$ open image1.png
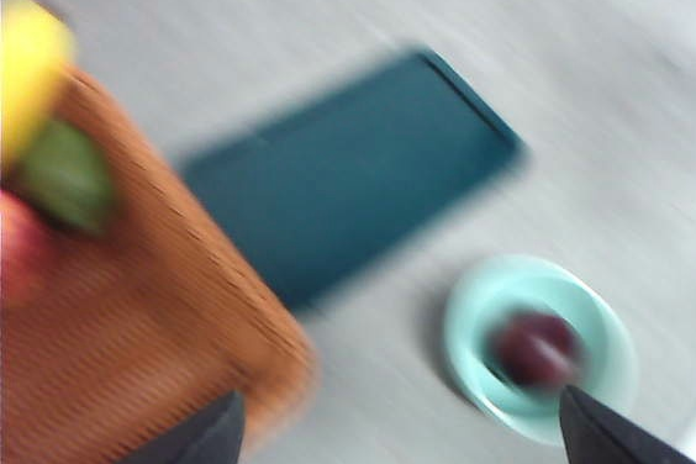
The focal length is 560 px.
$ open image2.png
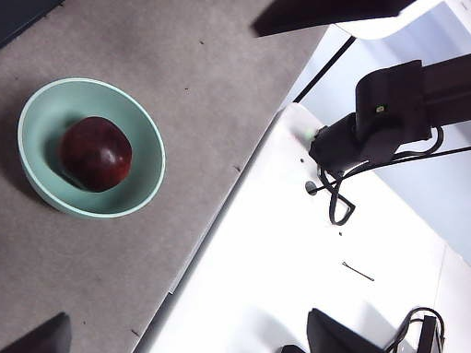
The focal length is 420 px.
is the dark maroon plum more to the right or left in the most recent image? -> left
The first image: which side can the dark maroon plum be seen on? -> right
